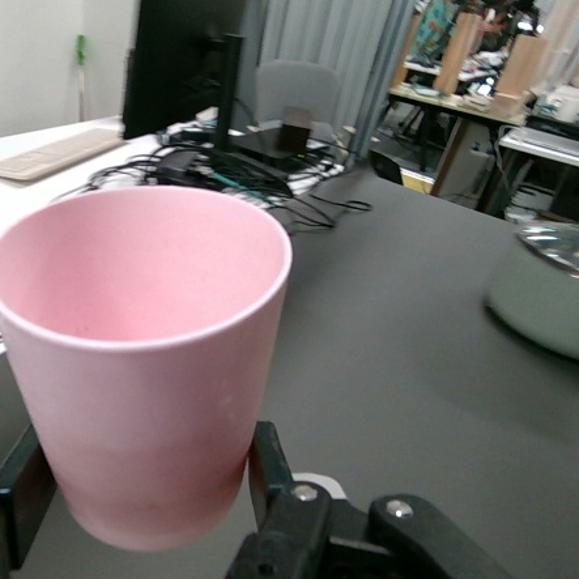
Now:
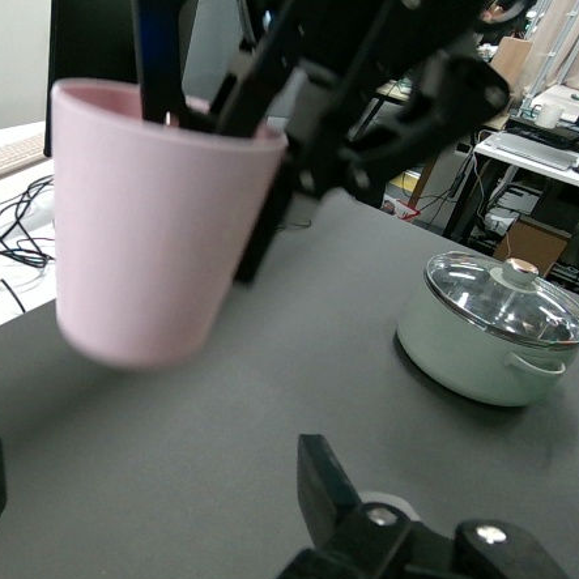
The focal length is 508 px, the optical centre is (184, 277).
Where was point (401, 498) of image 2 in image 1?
[538, 451]
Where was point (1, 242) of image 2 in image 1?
hidden
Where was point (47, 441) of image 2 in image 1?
hidden
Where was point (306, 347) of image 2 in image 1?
[401, 315]
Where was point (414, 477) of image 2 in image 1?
[544, 431]
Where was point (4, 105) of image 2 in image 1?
[27, 116]
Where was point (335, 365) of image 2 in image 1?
[434, 331]
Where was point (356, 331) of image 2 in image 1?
[444, 301]
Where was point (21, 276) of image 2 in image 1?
hidden
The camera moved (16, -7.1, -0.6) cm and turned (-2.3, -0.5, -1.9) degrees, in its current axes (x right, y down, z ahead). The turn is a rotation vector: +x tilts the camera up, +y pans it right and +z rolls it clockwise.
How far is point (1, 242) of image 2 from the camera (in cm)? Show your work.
Same point in image 1: hidden, so can't triangulate
Depth by eye ≈ 94.9 cm
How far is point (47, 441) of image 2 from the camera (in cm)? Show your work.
Same point in image 1: hidden, so can't triangulate
Depth by eye ≈ 60.7 cm
